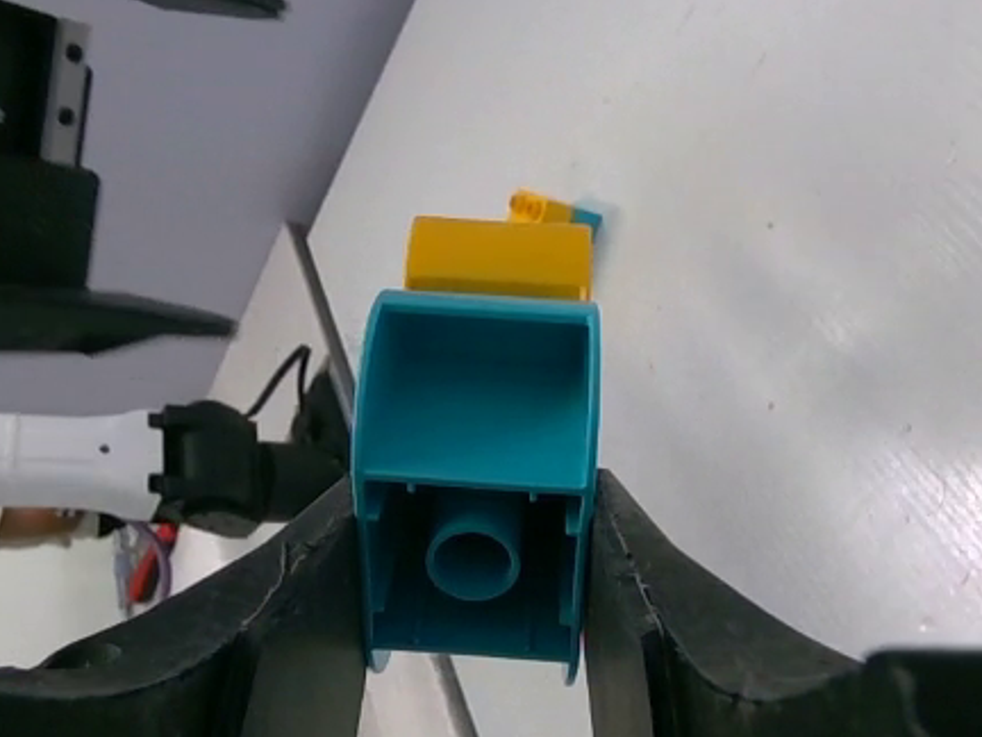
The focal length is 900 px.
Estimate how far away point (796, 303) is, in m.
0.382
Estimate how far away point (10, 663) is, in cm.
242.3
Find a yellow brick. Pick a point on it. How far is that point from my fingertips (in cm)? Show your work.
Where the fingertips would meet: pixel (479, 484), depth ≈ 14.9 cm
Yellow brick: pixel (498, 258), depth ≈ 15.2 cm
Forward = object depth − fingertip depth = 15.2 − 14.9 = 0.3 cm
Right of the fingertips ≈ 0.3 cm
Down from the fingertips ≈ -3.8 cm
Straight-line distance = √(forward² + right² + down²) = √(0.3² + 0.3² + (-3.8)²) = 3.8 cm
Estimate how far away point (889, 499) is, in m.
0.336
